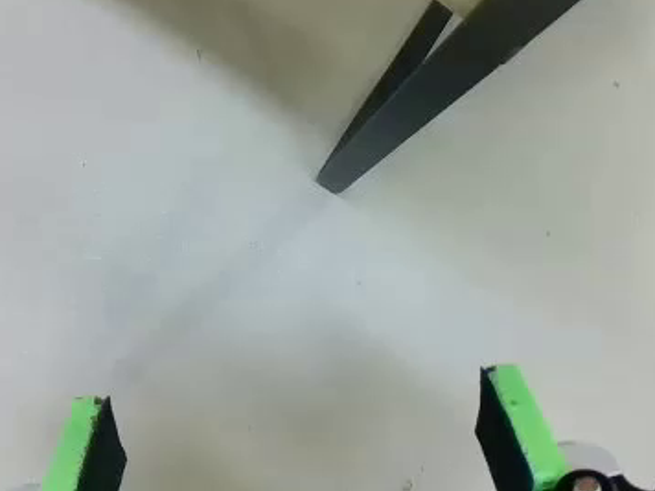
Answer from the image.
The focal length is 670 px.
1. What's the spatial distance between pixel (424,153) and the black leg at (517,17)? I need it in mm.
154 mm.
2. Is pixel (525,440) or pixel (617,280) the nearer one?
Pixel (525,440).
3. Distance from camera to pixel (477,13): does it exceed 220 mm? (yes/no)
No.
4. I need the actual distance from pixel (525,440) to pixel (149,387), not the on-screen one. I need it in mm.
158 mm.
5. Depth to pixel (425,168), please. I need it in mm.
263 mm.
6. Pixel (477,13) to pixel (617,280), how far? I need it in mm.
200 mm.
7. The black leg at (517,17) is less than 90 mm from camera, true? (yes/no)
No.
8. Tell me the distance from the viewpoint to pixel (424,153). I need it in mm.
263 mm.
